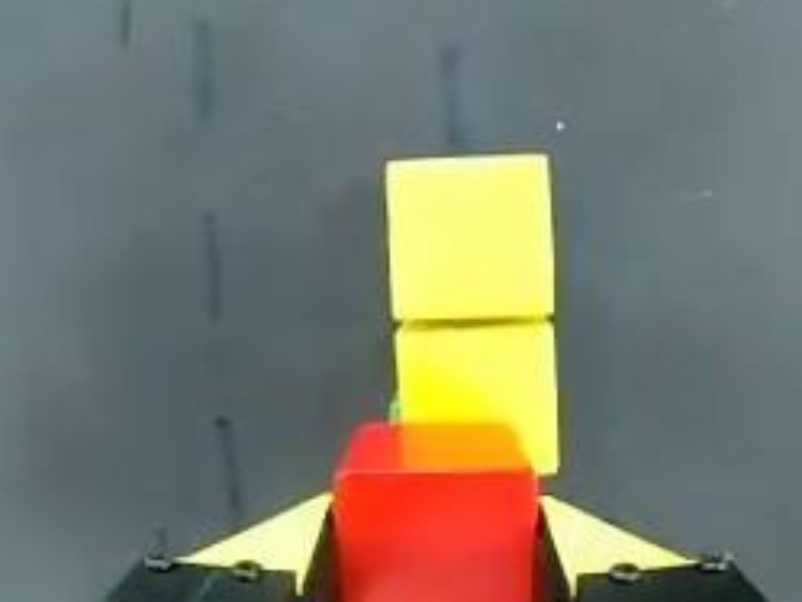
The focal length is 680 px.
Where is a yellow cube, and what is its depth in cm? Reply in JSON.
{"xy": [471, 220], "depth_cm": 12.7}
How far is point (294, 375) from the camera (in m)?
0.22
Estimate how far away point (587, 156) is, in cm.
21.3
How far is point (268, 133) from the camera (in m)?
0.22
